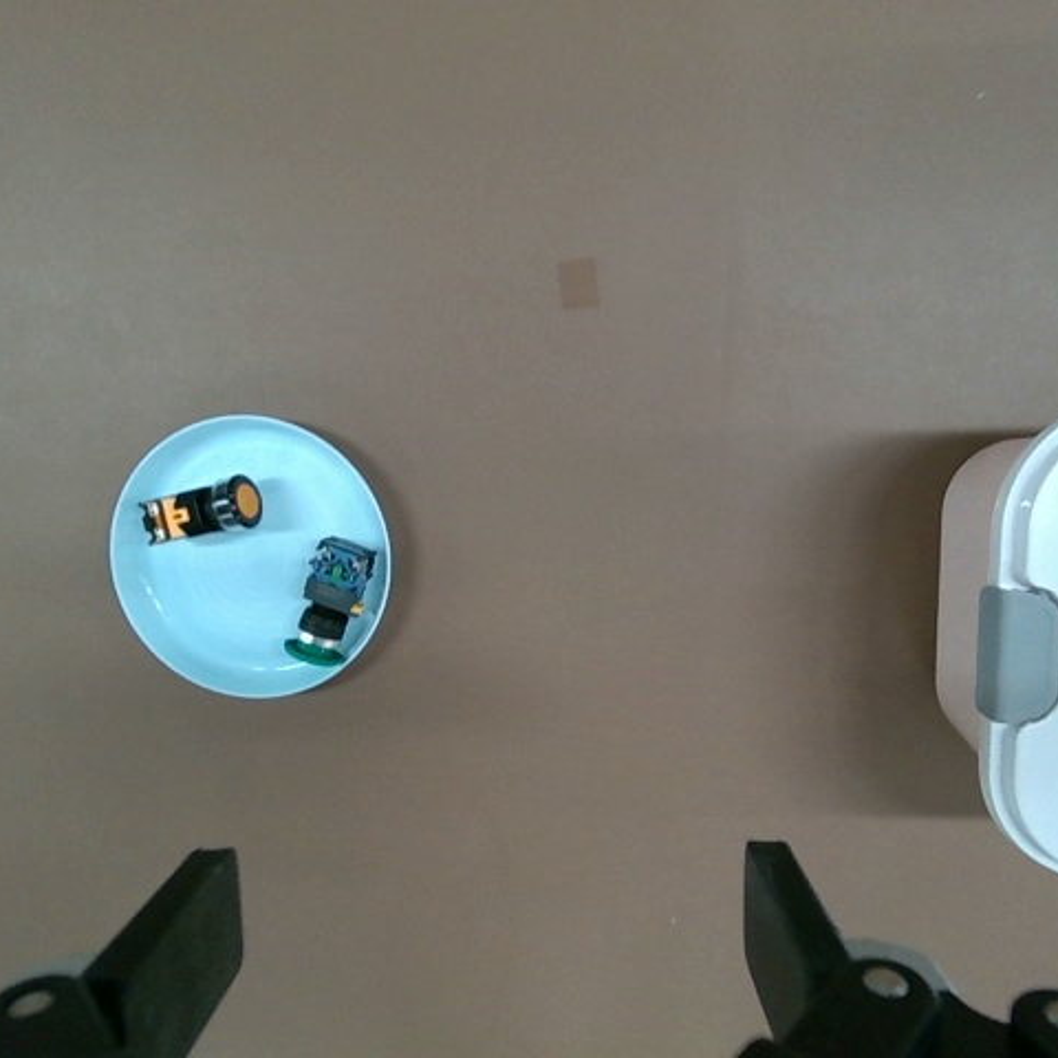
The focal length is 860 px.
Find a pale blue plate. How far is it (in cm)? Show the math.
Location: (214, 605)
Endpoints: (111, 556), (391, 556)
Size in pixels = 391 - 111 = 280 px
Physical size: about 18.6 cm
Depth = focal length * physical size / size in pixels = 860 * 18.6 / 280 = 57.1 cm
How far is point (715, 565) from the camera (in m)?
0.554
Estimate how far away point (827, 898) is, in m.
0.581
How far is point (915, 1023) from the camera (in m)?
0.096
